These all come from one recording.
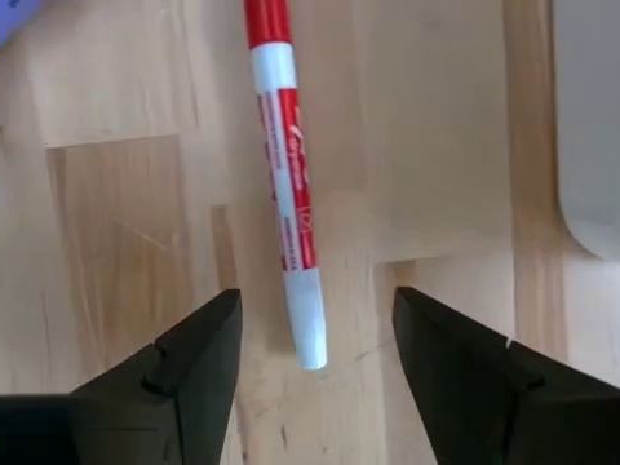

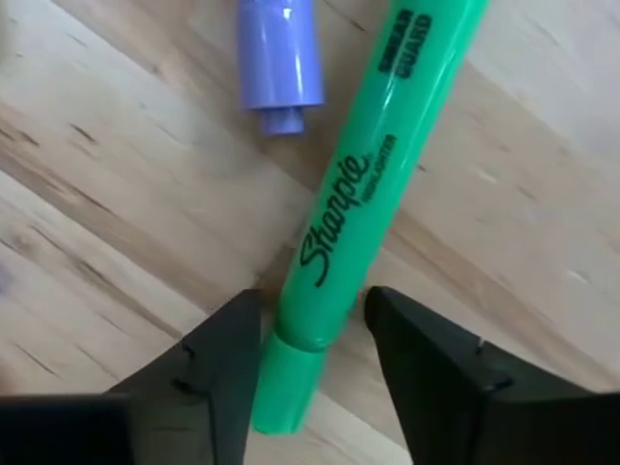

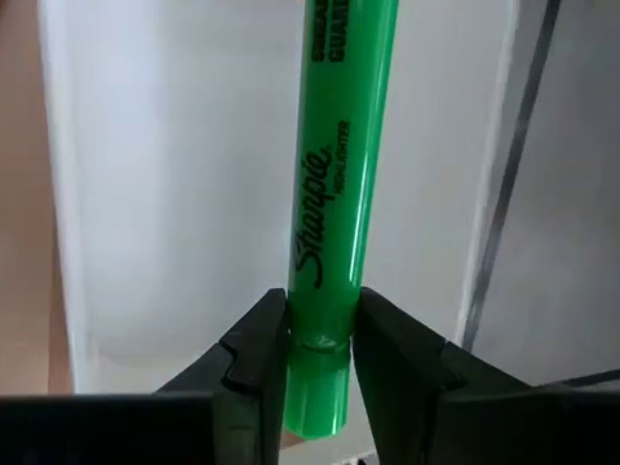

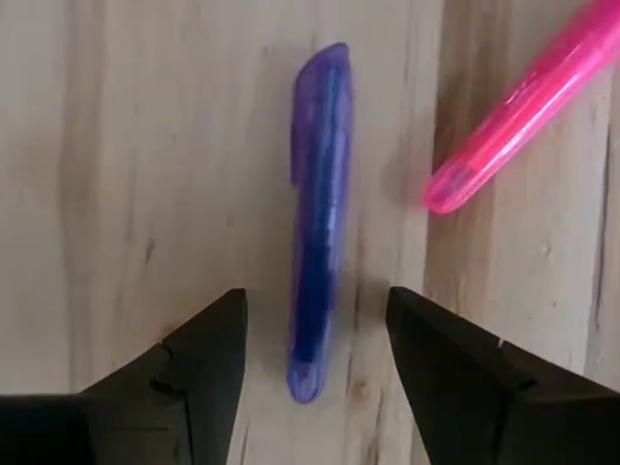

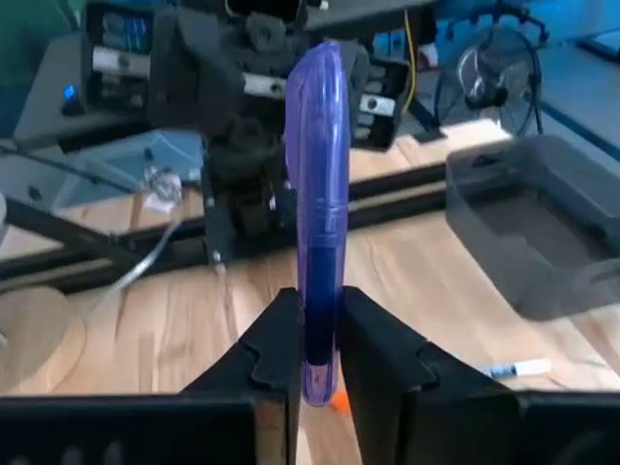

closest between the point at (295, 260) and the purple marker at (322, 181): The purple marker at (322, 181)
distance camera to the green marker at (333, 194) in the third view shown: 8.5 centimetres
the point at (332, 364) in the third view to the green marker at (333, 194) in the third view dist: 3.9 centimetres
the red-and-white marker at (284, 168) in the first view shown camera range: 11.2 centimetres
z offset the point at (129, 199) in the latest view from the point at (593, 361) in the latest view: 24.8 centimetres
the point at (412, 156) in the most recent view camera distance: 63.7 centimetres
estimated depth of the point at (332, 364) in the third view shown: 9.5 centimetres
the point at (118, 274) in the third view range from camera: 17.3 centimetres
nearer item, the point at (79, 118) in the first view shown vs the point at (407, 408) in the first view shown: The point at (79, 118) in the first view shown
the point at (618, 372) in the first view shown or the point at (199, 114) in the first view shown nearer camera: The point at (199, 114) in the first view shown
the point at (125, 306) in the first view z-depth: 12.1 centimetres
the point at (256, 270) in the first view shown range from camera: 12.4 centimetres
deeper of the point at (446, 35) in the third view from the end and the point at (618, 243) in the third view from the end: The point at (618, 243) in the third view from the end
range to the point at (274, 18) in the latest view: 24.1 centimetres
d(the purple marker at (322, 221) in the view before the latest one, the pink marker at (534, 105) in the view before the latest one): 5.8 centimetres
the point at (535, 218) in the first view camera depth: 13.3 centimetres
